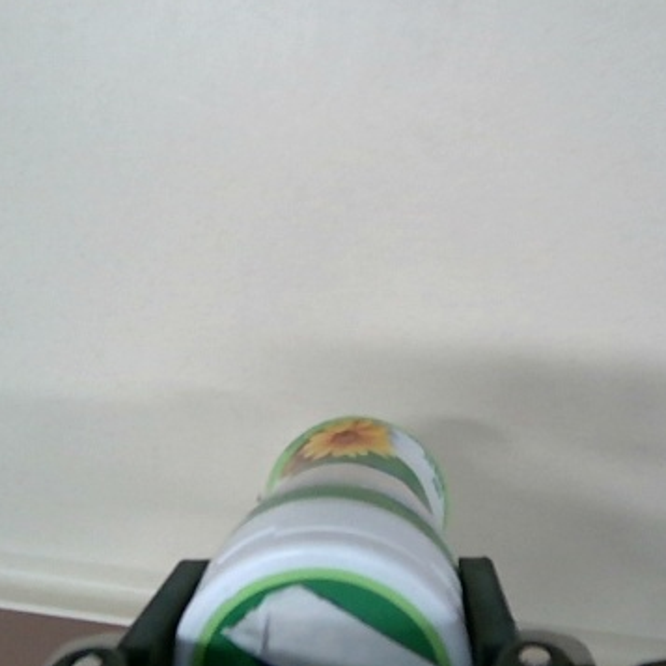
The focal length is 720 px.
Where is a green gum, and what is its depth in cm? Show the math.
Pixel: (333, 624)
Edge pixels: (191, 600), (461, 600)
Span in pixels = 461 − 191 = 270 px
Real span ≈ 4.7 cm
Depth = focal length × real span ÷ span in pixels = 720 × 4.7 ÷ 270 = 12.5 cm
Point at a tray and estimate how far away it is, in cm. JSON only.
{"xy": [336, 168], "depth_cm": 26.0}
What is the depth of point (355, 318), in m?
0.269
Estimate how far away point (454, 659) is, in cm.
12.4
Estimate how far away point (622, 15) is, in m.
0.245
